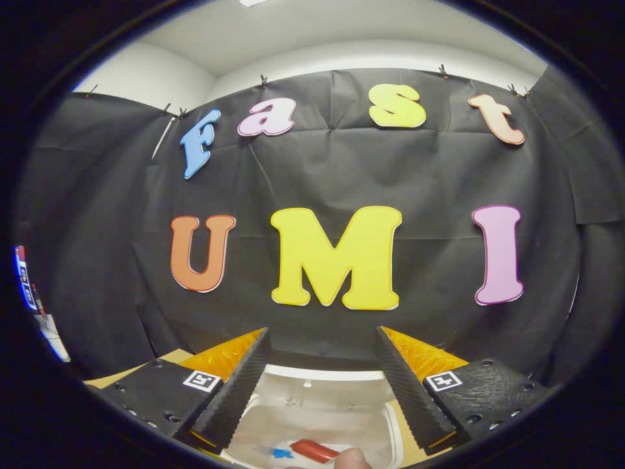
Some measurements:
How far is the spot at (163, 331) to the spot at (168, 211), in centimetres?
That's roughly 60.3 cm.
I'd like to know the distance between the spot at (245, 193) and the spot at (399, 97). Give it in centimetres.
Approximately 63.1 cm.
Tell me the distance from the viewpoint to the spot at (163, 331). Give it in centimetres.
Around 64.8 cm.
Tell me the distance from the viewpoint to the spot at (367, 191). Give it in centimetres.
About 51.1 cm.
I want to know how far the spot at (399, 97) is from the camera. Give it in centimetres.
Depth: 50.0 cm.
